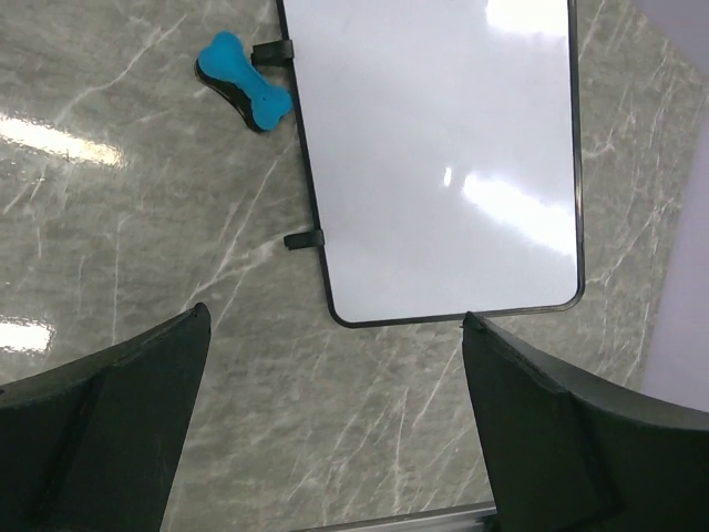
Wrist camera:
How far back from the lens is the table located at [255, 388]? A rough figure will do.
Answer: 15 in
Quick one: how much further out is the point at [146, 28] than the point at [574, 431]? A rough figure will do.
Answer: 9 in
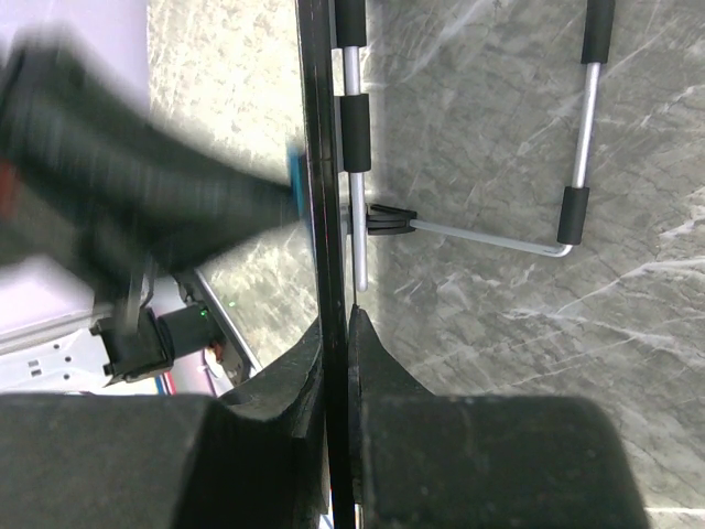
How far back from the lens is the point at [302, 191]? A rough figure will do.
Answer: 8 in
